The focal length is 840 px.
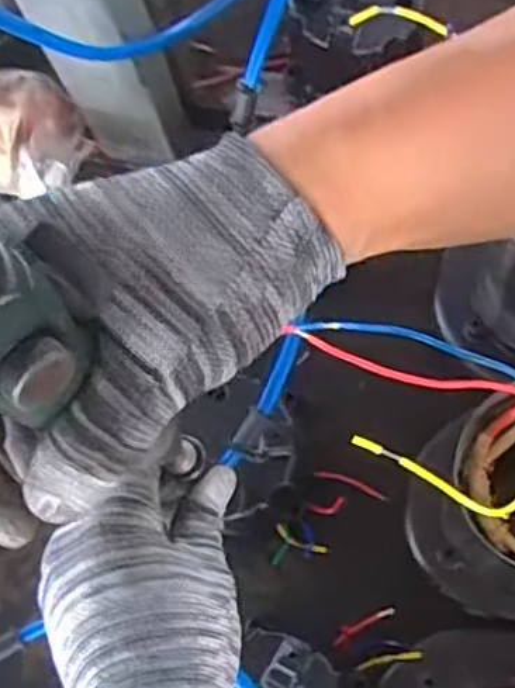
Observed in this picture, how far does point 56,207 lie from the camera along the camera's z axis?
26.0 cm

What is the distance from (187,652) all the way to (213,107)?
1.417 feet

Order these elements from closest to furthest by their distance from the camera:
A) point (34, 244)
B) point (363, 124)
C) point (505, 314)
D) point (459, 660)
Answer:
point (34, 244) < point (363, 124) < point (459, 660) < point (505, 314)

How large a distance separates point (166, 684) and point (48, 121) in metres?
0.393

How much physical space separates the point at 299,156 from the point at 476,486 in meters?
0.200

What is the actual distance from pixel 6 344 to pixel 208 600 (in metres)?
0.184

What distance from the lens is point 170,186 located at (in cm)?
25.9

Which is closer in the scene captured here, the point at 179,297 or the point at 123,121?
the point at 179,297

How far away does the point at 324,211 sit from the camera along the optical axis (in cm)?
26.6

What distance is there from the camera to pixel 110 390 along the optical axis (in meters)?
0.240

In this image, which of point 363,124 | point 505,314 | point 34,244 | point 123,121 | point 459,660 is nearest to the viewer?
point 34,244

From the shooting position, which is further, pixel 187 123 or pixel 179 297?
pixel 187 123

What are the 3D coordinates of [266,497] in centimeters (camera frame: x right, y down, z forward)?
(0.5, 9.1, 49.3)

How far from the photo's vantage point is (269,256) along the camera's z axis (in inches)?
10.11

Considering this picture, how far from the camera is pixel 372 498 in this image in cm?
53.3

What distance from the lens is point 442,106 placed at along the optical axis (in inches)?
10.18

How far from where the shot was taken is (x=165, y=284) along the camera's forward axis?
9.67 inches

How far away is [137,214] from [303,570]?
347 millimetres

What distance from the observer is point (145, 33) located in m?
0.526

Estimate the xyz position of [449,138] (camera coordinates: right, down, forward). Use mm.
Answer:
(59, -62, 262)

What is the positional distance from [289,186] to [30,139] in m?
0.358

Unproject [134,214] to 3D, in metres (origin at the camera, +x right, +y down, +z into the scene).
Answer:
(-0.034, -0.036, 0.254)

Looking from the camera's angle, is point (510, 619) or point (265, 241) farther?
point (510, 619)
